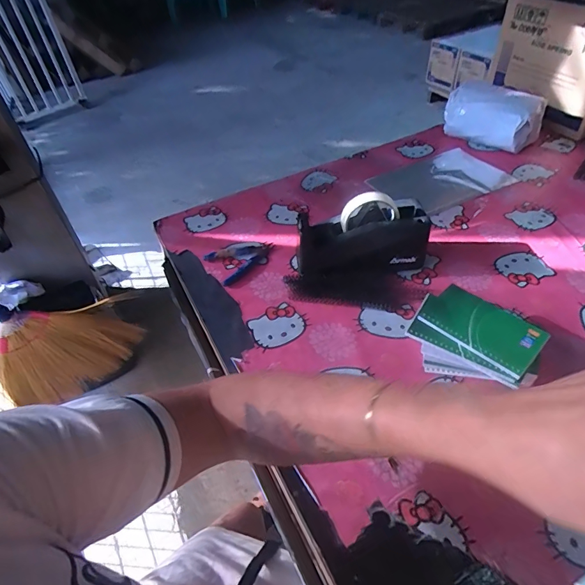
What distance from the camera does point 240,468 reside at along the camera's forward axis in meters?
1.337

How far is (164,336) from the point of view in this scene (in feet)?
5.037

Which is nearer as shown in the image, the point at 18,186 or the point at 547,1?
the point at 547,1

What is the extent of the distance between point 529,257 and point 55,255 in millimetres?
1461

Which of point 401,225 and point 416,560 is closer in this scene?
point 416,560

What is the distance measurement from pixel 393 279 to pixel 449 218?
0.702 ft

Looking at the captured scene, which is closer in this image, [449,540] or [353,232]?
[449,540]

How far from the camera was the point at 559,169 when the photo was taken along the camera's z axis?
88.8cm

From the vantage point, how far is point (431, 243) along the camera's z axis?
71.3cm

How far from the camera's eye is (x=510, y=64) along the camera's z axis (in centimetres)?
103.6

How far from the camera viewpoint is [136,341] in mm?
1515

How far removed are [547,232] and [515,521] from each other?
51.7 centimetres

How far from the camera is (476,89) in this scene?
950 millimetres

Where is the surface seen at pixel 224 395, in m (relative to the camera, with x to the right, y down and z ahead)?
(-0.053, 0.081, 0.325)

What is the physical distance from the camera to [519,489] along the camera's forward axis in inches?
7.31

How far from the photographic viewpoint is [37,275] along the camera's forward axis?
1475mm

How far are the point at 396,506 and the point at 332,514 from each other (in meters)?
0.067

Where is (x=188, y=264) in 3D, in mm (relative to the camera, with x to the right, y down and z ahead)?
(-183, -49, 725)

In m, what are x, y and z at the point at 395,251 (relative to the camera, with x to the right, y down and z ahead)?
(0.160, -0.064, 0.646)

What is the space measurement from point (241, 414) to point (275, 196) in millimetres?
625

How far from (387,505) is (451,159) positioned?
781mm

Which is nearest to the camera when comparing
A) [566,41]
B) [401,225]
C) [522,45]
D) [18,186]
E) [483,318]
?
[483,318]

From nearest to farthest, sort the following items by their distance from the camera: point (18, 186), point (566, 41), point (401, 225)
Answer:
point (401, 225)
point (566, 41)
point (18, 186)
